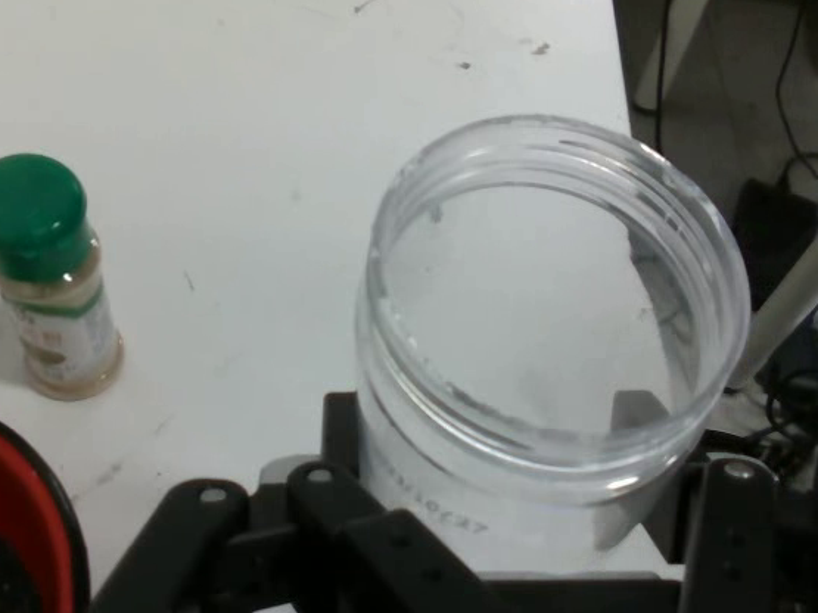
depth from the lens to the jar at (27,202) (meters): 0.280
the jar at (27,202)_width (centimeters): 3.4
